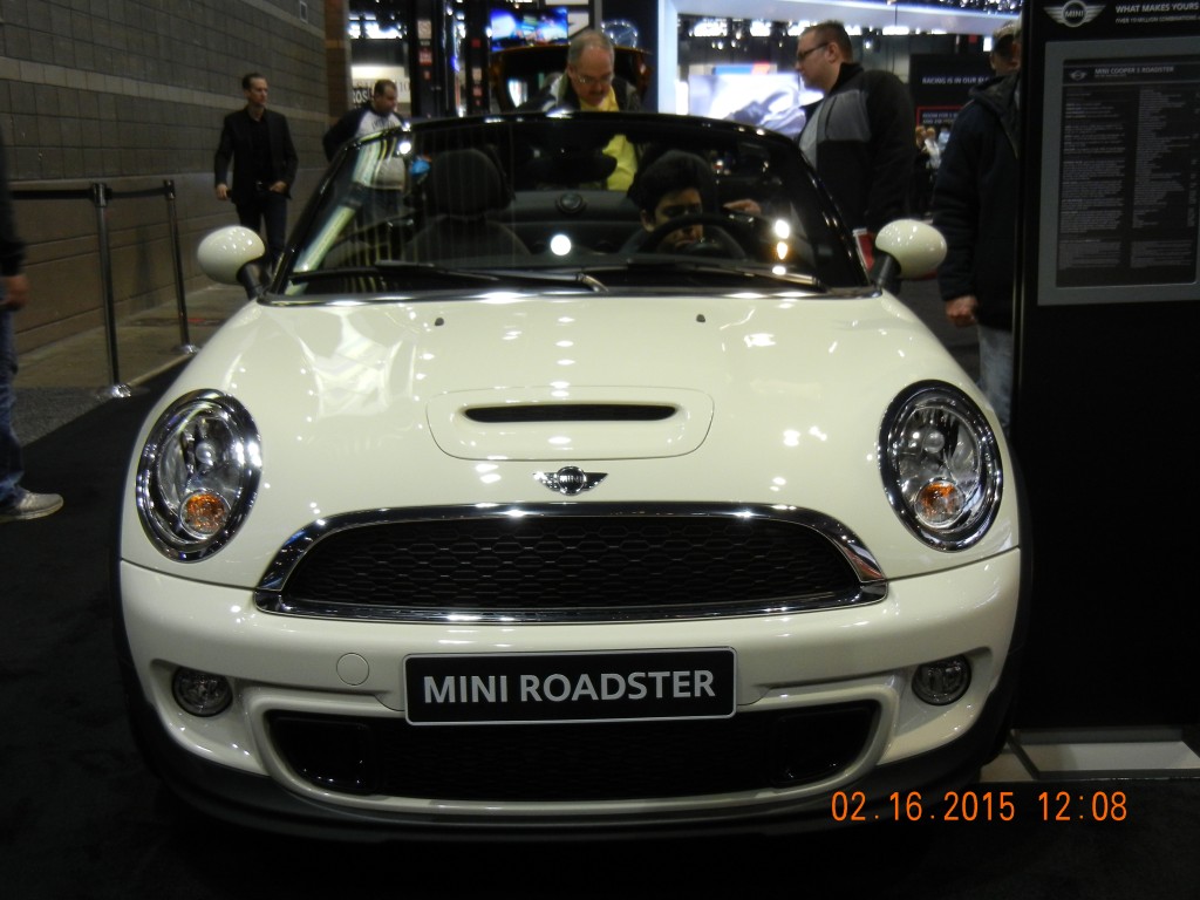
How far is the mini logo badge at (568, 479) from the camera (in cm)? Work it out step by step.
Opposite edges: (537, 478), (605, 478)
Real span ≈ 10.9 cm
Span in the image = 605 - 537 = 68 px
Focal length ≈ 1350 px
Distance = focal length · real span / span in the image = 1350 · 10.9 / 68 = 216.4 cm
